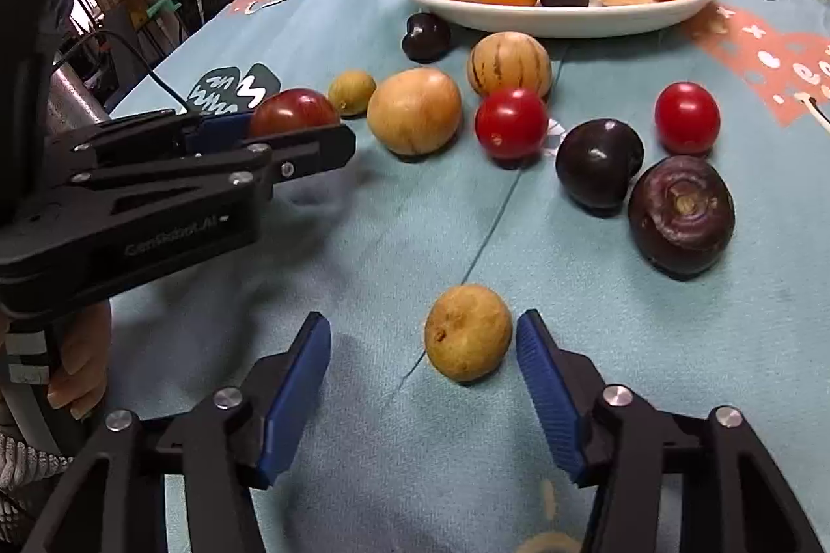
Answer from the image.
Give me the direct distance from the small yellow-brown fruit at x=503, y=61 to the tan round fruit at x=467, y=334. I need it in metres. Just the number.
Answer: 0.120
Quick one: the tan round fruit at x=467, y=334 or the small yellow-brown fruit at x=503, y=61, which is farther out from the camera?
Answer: small yellow-brown fruit
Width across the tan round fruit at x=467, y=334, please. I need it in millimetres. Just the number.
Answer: 25
